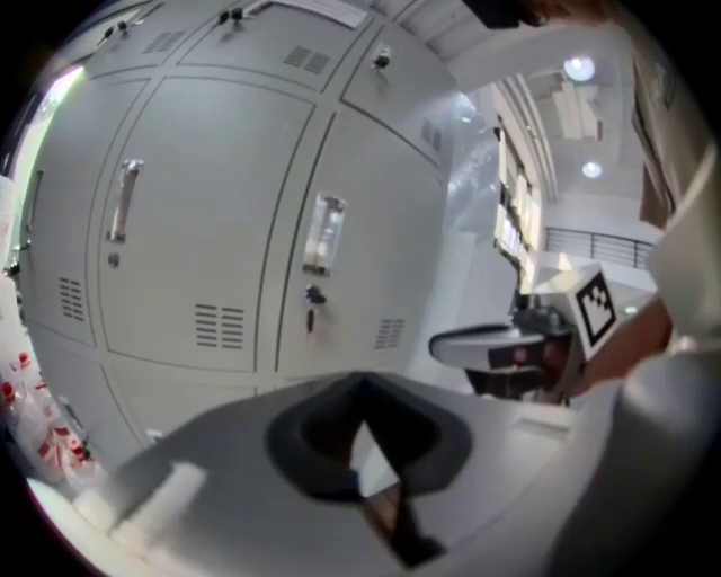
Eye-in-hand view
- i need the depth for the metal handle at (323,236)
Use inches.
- 8.9 inches
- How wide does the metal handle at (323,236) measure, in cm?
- 4.4 centimetres
